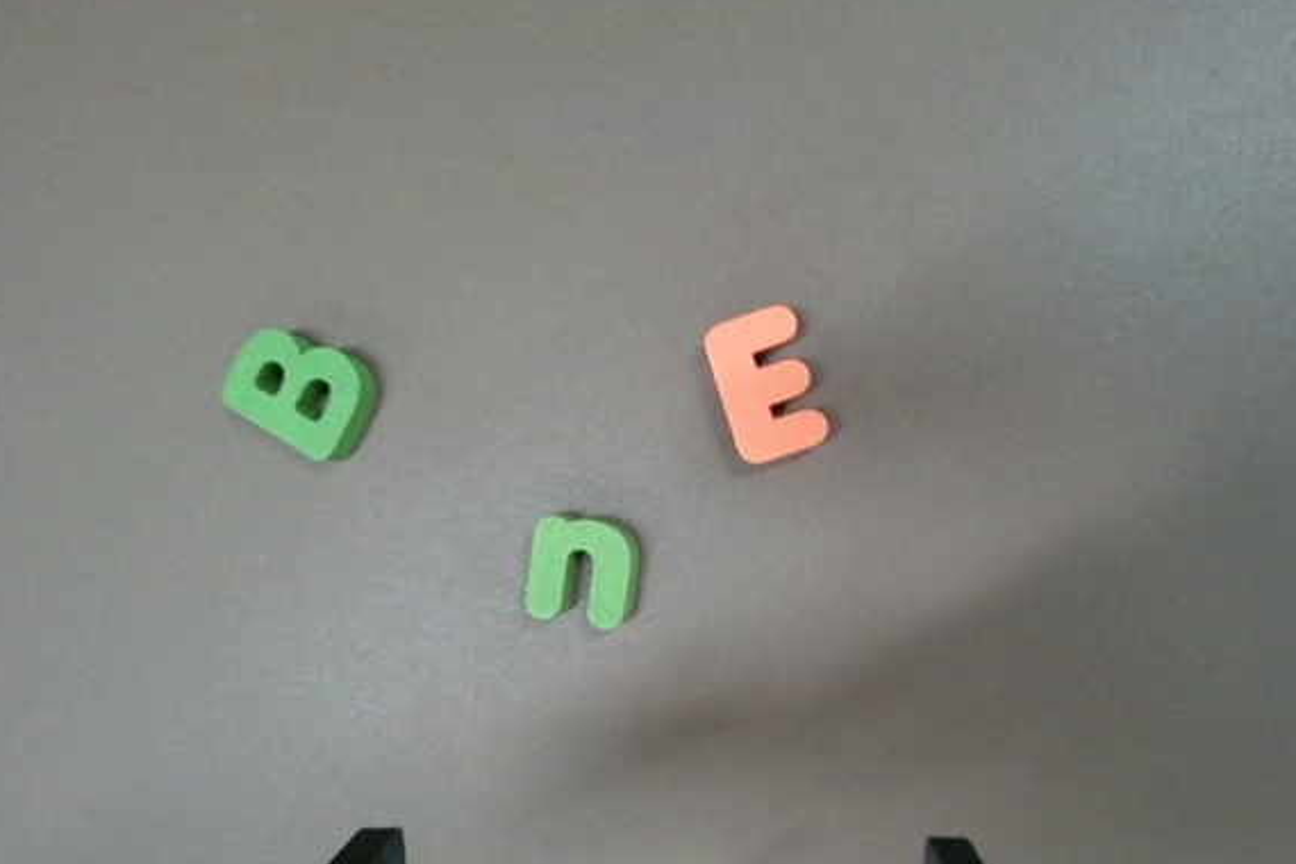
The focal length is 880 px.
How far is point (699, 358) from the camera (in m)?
0.20
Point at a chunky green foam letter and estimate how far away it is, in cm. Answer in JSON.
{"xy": [565, 537], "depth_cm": 19.9}
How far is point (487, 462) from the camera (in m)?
0.21
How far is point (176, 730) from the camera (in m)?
0.22
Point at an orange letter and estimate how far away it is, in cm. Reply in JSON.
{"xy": [751, 387], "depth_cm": 19.2}
